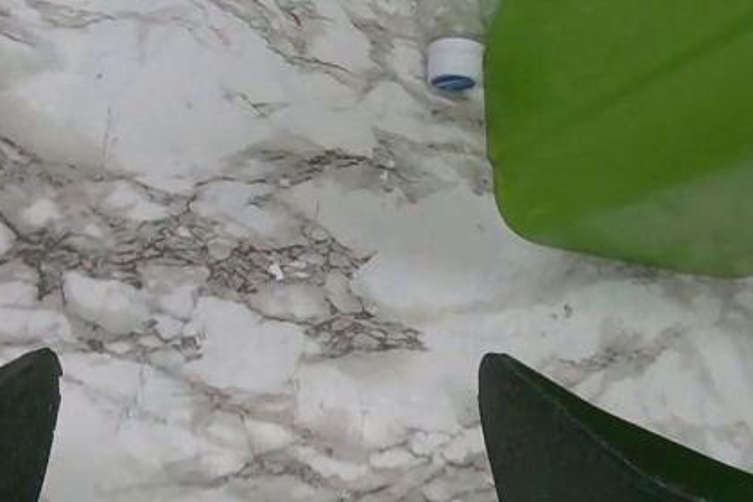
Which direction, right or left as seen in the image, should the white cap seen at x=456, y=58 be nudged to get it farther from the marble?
Right.
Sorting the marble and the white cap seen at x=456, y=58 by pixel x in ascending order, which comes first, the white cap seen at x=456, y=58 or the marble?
The marble.
